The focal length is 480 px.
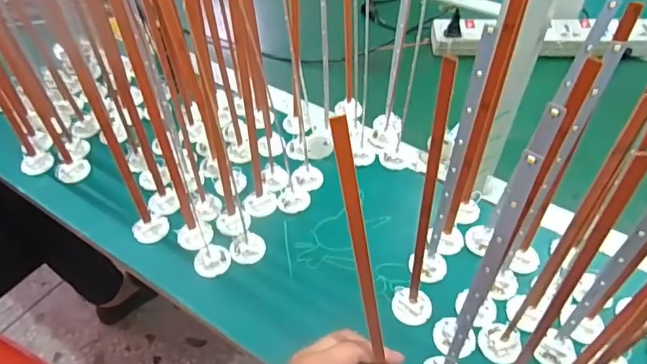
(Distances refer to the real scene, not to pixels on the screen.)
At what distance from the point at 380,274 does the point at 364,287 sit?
0.19 m

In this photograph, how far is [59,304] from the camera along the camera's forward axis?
1.32m

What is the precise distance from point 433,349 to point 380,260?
0.376 feet

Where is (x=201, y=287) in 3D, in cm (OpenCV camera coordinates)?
(-12.9, 11.1, 51.1)

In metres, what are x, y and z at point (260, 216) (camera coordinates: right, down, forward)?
(-0.075, 0.041, 0.572)

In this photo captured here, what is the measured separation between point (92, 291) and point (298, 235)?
2.814 ft

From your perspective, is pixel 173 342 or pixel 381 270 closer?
pixel 381 270

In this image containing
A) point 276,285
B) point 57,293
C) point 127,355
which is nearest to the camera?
point 276,285

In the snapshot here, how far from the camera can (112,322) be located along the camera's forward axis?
4.163 feet

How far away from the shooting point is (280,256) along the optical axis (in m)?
0.54

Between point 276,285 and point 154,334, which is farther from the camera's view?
point 154,334

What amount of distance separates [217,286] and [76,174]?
25.5 centimetres

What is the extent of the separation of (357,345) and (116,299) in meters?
1.01

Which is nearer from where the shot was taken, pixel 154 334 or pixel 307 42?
pixel 307 42

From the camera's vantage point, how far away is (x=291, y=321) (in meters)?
0.49

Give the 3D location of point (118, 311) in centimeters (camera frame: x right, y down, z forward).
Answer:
(-53.9, 34.0, 127.4)

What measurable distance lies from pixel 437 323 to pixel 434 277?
5.1 centimetres

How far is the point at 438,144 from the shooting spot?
32.7 cm

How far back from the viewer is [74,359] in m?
1.20

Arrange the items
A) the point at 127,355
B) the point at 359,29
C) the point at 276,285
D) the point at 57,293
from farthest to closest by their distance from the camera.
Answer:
the point at 57,293, the point at 127,355, the point at 359,29, the point at 276,285

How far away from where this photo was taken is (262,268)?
53.3 centimetres

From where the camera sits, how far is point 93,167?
2.081 feet

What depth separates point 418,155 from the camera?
2.089 ft
